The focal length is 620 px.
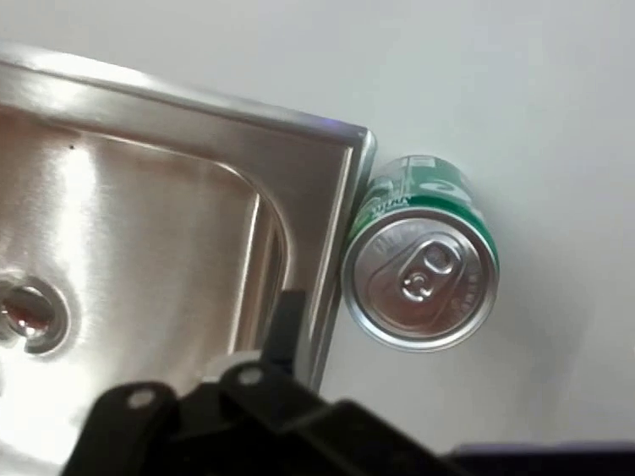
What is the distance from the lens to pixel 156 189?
0.33 metres

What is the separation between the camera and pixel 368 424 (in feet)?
0.30

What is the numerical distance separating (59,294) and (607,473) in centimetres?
33.2

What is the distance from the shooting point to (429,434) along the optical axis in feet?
1.15

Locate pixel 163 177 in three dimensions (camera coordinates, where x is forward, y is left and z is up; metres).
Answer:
(0.330, 0.080, 0.032)

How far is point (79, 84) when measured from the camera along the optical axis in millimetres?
316

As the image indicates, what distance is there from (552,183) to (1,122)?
0.28 m

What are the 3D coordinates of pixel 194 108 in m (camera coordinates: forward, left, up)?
(0.312, 0.060, 0.064)

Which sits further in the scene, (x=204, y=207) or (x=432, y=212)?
(x=204, y=207)

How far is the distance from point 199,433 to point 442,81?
0.754 feet

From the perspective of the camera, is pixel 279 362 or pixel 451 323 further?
pixel 451 323

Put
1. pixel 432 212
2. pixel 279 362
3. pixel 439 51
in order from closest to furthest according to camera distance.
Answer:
pixel 279 362 → pixel 432 212 → pixel 439 51

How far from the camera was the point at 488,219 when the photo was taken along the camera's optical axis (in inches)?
12.25

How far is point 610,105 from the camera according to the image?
0.29 meters

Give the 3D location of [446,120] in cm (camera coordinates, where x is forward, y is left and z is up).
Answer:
(30.1, -6.3, 5.7)

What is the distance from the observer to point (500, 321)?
32.5 cm

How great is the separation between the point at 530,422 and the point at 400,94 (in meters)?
0.19

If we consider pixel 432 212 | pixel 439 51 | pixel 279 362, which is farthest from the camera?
pixel 439 51

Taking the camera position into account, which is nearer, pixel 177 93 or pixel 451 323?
pixel 451 323

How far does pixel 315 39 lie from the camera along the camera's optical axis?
300mm

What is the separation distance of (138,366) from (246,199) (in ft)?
0.40

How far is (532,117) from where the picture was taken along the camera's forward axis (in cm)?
29.4

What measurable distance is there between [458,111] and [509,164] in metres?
0.04
